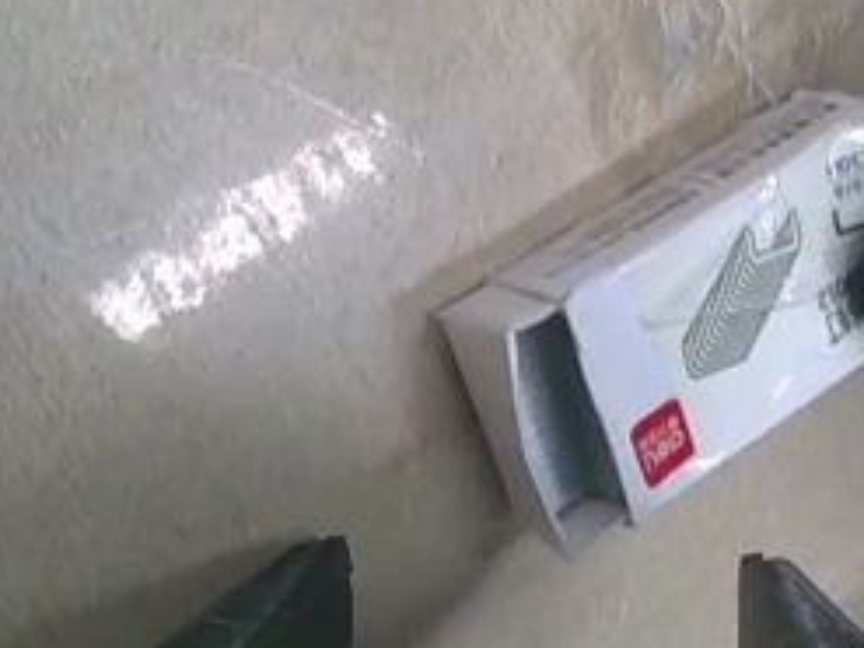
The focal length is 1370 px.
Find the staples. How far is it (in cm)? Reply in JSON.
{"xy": [680, 320], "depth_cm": 15.8}
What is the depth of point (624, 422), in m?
0.156
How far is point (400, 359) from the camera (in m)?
0.153
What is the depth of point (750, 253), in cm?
16.3
